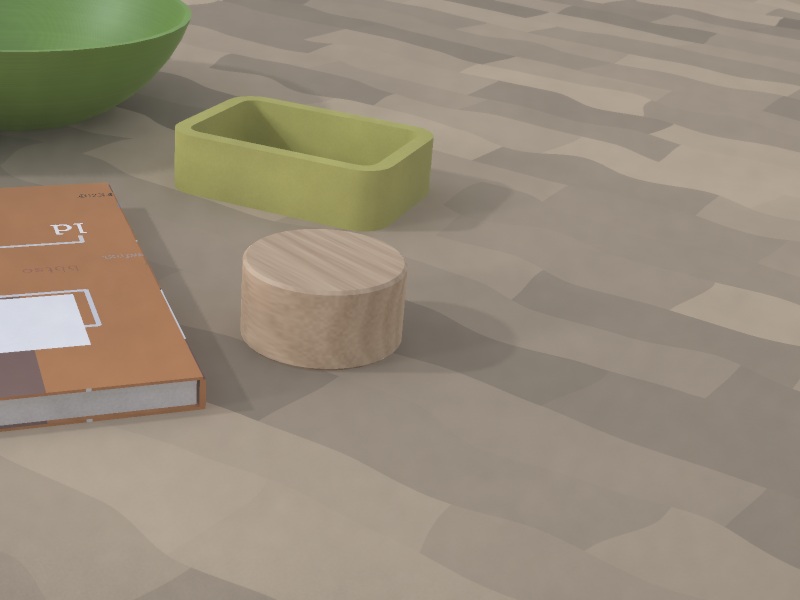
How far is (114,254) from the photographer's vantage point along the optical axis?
0.50 metres

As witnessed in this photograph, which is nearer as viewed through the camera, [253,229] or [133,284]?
[133,284]

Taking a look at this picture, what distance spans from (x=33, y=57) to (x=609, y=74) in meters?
0.39

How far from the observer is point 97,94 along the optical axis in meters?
0.64

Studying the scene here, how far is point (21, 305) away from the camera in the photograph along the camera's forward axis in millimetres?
452

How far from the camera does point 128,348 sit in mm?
429

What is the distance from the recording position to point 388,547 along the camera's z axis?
360mm

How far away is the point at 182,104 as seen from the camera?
717 millimetres

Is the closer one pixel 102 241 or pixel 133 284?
pixel 133 284

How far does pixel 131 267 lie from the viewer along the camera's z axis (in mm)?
487

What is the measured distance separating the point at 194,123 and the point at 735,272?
244 millimetres

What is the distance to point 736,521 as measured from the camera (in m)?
0.39

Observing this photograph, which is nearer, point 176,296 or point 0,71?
point 176,296

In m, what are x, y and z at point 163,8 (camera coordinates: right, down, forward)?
(-0.127, -0.156, 0.717)

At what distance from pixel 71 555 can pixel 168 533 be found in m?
0.03

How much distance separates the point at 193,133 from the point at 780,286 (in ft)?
0.84

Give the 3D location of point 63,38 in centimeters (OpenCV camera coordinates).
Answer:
(-18.6, -14.5, 74.2)
